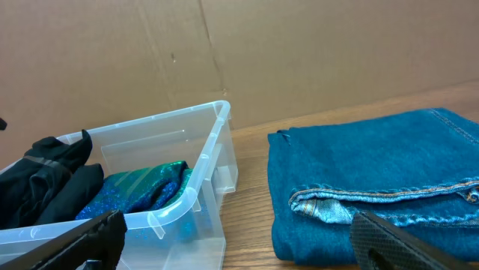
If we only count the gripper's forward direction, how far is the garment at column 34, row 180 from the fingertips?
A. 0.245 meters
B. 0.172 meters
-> A
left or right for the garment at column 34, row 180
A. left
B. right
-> A
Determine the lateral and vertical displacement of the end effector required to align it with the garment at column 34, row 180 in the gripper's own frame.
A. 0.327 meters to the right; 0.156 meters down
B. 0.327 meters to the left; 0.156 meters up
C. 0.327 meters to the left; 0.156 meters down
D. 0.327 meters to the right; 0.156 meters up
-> C
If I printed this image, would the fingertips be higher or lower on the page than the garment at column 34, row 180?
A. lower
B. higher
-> A
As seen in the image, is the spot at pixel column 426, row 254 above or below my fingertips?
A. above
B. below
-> B
